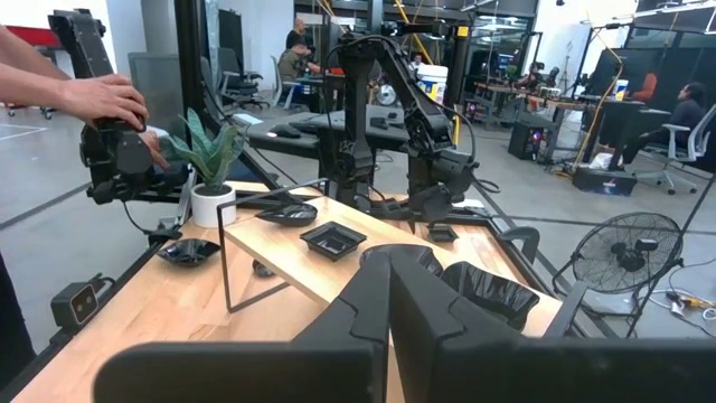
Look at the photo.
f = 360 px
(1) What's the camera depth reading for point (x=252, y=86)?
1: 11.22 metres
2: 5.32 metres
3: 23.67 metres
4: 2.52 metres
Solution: 2: 5.32 metres
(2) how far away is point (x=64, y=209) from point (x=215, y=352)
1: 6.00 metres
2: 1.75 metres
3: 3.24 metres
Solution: 3: 3.24 metres
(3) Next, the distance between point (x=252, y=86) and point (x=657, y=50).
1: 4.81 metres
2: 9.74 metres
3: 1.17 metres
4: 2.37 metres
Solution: 1: 4.81 metres
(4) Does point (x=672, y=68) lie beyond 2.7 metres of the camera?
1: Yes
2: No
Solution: 1: Yes
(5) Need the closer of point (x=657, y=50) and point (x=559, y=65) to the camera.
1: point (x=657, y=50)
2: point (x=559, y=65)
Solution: 1: point (x=657, y=50)
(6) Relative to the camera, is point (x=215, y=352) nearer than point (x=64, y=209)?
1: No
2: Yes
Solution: 2: Yes
